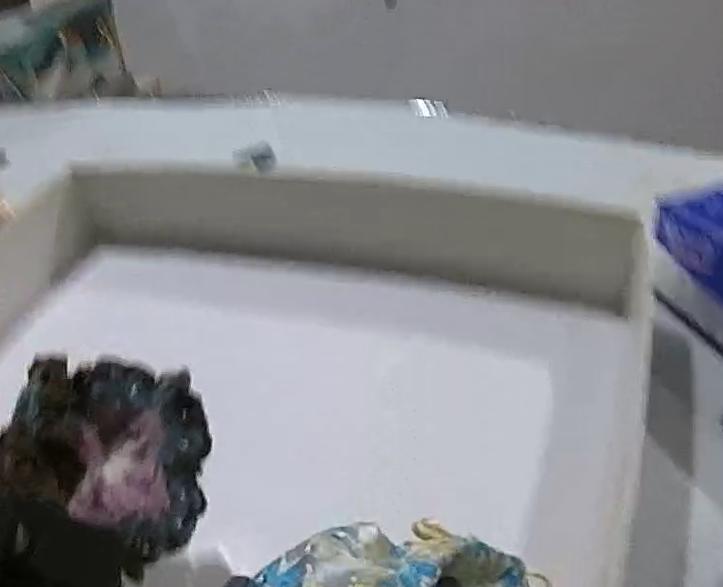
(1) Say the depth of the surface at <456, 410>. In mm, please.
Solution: It's about 288 millimetres away.
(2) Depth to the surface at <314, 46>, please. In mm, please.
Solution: The camera is 1206 millimetres from the surface at <314, 46>.
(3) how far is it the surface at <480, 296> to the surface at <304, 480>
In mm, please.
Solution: Roughly 129 millimetres in a straight line.
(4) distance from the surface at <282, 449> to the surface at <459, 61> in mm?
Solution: About 969 millimetres, straight-line.
